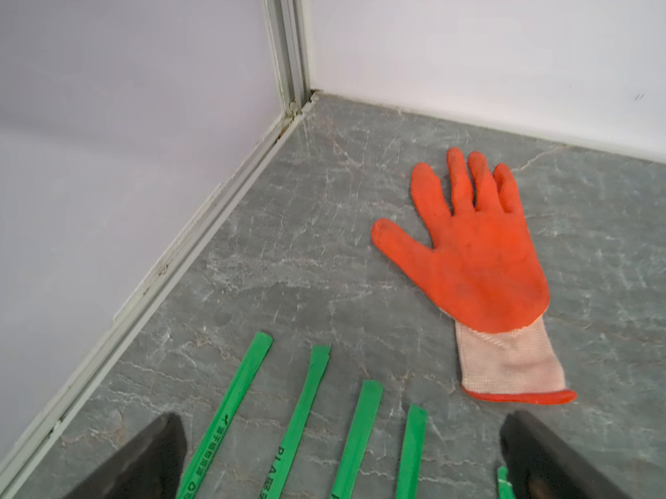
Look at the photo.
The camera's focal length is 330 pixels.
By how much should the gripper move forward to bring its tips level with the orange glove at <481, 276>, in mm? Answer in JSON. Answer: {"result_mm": 165}
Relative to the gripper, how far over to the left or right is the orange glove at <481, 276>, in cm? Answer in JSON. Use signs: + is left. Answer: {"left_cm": -11.7}
